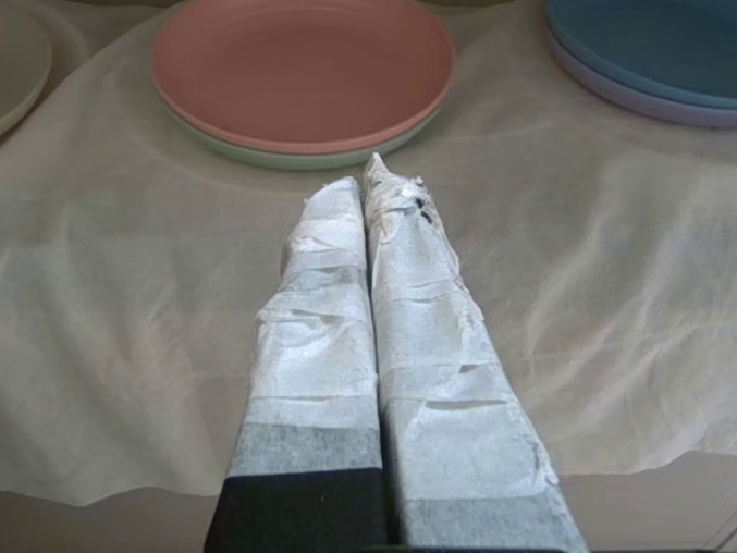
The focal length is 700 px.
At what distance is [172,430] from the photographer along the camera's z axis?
18.55 inches

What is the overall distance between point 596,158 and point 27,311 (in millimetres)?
351

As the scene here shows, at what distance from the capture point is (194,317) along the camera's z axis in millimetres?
415

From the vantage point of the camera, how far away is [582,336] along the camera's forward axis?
449 millimetres

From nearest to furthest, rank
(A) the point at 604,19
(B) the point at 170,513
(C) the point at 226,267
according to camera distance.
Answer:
(C) the point at 226,267 → (A) the point at 604,19 → (B) the point at 170,513

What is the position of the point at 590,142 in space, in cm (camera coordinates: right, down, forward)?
(13.5, -8.3, 43.7)

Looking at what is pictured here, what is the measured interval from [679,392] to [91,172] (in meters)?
0.407

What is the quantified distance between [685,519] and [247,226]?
0.536m

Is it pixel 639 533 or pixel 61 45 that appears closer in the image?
pixel 61 45

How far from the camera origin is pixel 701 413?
510 mm

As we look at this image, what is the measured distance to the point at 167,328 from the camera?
0.416 metres

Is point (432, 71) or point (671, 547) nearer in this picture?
point (432, 71)

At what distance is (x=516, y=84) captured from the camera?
1.527 feet

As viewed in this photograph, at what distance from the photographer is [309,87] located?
45.3 cm

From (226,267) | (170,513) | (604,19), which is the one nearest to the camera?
(226,267)

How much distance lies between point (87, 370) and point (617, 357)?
1.100 feet

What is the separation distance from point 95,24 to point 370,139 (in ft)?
0.833

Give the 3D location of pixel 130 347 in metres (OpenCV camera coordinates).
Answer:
(-0.147, 0.044, 0.420)

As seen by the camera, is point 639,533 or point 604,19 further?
point 639,533

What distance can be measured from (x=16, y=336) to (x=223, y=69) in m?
0.218

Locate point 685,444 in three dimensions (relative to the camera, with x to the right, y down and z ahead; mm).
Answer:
(227, 121, 532)

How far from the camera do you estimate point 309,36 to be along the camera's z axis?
19.61 inches

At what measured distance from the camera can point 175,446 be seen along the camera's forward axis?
0.485 m
